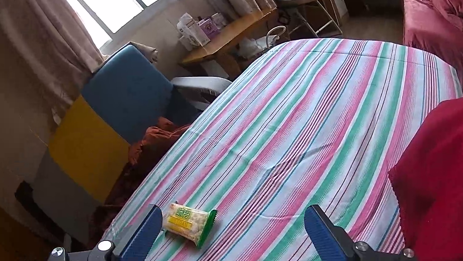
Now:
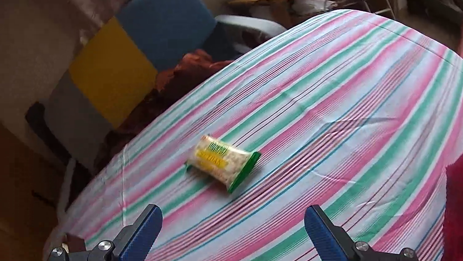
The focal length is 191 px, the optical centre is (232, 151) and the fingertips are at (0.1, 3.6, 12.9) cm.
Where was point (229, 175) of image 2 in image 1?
[195, 234]
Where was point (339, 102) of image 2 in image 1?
[278, 145]
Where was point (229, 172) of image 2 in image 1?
[194, 231]
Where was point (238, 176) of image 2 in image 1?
[202, 233]
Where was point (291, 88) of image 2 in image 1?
[237, 144]
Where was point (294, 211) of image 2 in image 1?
[251, 252]
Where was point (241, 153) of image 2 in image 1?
[202, 213]
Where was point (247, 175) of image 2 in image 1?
[209, 231]
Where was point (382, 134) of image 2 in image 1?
[319, 164]
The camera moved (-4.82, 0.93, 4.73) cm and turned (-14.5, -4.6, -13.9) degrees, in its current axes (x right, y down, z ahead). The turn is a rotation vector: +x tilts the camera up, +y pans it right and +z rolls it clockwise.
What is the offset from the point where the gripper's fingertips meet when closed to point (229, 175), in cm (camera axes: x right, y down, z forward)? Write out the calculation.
In image 1: (195, 234)
Lens distortion: too large to triangulate
Depth by eye ≈ 23.2 cm
Right of the camera = (x − centre x) × depth ÷ focal length = (229 − 232) × 23.2 ÷ 191 = -0.4 cm
Down from the camera = (y − centre y) × depth ÷ focal length = (175 − 151) × 23.2 ÷ 191 = 2.9 cm
From the fingertips = (right, down, depth) − fingertips = (-0.4, 2.9, 23.2) − (0.1, 3.6, 12.9) = (-0.5, -0.7, 10.3) cm
Between the fingers? no
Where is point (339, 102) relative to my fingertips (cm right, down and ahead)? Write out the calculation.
In image 1: (278, 145)
Lens distortion: too large to triangulate
Depth by eye ≈ 23.4 cm
Right of the camera ≈ 15.3 cm
Down from the camera ≈ -7.0 cm
From the fingertips = (right, down, depth) − fingertips = (15.3, -7.0, 23.4) − (0.1, 3.6, 12.9) = (15.2, -10.6, 10.5) cm
Between the fingers? no
